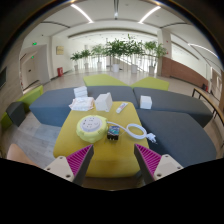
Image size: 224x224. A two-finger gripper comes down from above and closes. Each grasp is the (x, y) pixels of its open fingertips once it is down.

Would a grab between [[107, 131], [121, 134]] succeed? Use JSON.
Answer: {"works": true}

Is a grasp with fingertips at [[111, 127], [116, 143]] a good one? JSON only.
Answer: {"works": true}

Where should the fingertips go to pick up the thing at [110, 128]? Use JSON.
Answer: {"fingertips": [[106, 133], [121, 135]]}

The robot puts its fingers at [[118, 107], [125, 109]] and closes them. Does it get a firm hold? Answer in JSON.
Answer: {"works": true}

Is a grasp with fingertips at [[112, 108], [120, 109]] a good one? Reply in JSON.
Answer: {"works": false, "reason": "finger_hits_object"}

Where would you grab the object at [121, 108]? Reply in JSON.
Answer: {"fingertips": [[119, 104], [125, 110]]}

